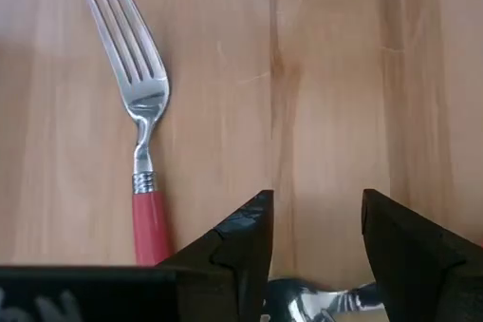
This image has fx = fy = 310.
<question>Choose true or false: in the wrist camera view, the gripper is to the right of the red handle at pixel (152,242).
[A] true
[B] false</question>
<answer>[A]</answer>
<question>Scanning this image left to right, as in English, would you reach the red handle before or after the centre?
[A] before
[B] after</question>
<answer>[A]</answer>
